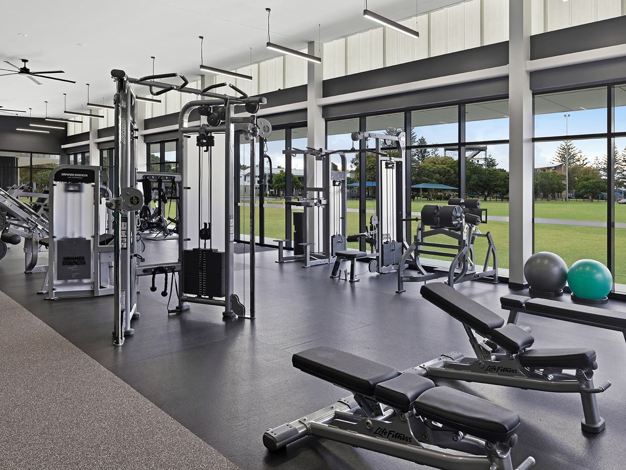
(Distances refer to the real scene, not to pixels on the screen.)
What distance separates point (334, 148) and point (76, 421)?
24.3 ft

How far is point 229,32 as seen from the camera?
846 cm

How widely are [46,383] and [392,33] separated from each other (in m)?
6.99

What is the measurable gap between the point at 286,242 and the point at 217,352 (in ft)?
22.5

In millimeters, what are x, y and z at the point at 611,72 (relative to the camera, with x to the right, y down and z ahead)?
(3310, -1800, 5288)

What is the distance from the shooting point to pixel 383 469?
2140 millimetres

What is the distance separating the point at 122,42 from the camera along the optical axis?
909 cm

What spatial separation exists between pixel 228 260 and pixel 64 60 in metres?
7.92

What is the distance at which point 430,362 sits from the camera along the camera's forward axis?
3.27 metres

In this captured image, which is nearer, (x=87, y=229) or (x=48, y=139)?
(x=87, y=229)

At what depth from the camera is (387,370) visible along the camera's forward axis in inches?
92.0

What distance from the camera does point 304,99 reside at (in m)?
9.34

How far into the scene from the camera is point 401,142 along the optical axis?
7137 millimetres

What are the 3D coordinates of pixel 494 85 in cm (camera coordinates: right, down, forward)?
(241, -198, 641)

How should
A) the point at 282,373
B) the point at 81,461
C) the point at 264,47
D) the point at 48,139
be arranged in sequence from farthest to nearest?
the point at 48,139, the point at 264,47, the point at 282,373, the point at 81,461

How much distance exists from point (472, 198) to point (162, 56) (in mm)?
6790

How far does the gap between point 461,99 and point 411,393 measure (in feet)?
18.5

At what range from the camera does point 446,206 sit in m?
6.12

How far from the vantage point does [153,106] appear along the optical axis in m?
14.3

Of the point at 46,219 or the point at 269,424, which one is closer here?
the point at 269,424

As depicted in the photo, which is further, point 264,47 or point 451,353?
point 264,47

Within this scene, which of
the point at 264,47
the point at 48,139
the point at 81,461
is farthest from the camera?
the point at 48,139

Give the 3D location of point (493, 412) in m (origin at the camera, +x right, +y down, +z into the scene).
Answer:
(0.70, 0.69, 1.88)
